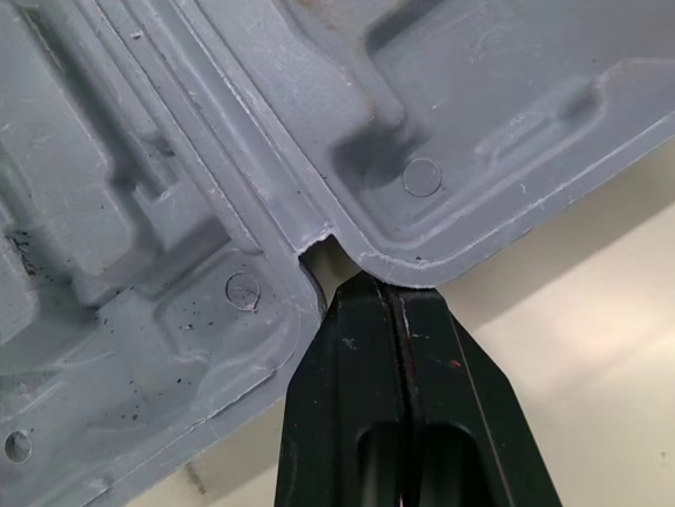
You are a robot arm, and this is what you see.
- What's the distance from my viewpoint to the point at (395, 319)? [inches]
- 3.1 inches from the camera.
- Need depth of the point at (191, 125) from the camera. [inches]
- 3.6 inches.
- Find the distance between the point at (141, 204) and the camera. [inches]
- Close to 3.9 inches.
